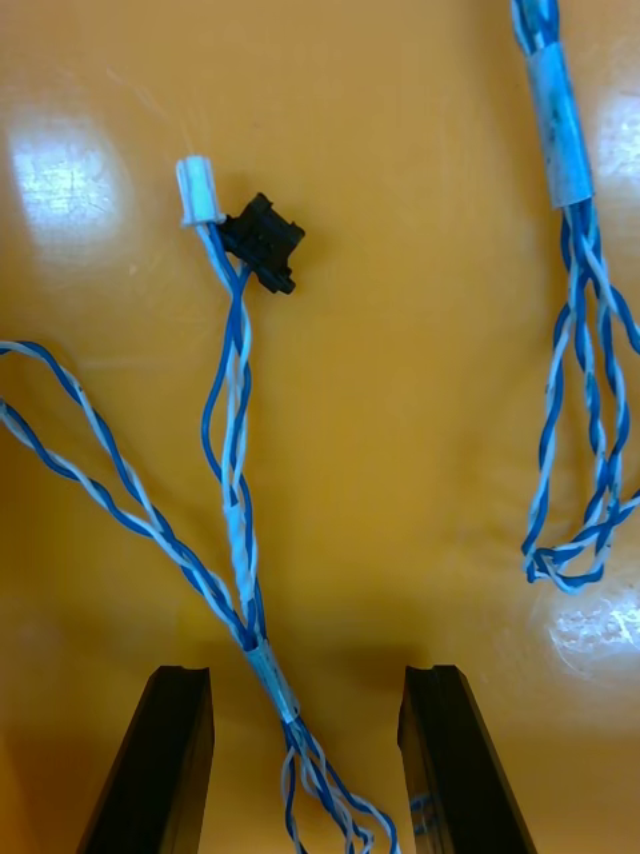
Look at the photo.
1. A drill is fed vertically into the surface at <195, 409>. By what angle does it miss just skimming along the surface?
90 degrees.
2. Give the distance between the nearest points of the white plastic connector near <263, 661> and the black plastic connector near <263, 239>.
6.3 centimeters.
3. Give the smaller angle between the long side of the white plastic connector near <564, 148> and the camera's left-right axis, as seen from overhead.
69 degrees.
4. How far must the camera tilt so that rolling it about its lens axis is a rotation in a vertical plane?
71 degrees.
